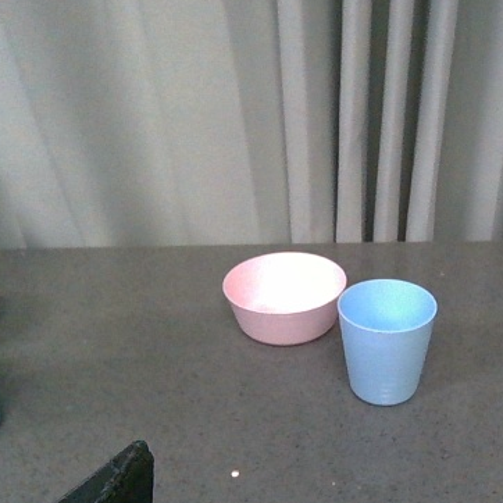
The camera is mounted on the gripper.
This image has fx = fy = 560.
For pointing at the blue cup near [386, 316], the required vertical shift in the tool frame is down.
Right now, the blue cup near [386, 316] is 37.5 centimetres from the gripper tips.
